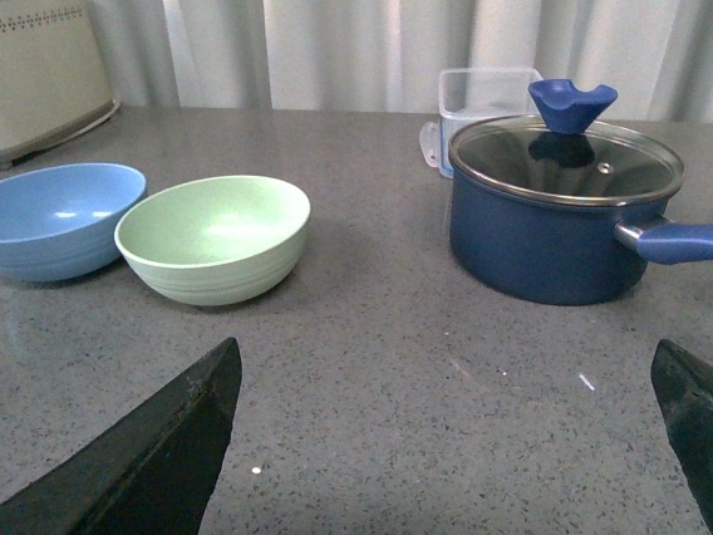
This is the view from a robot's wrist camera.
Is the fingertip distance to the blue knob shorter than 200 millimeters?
Nope
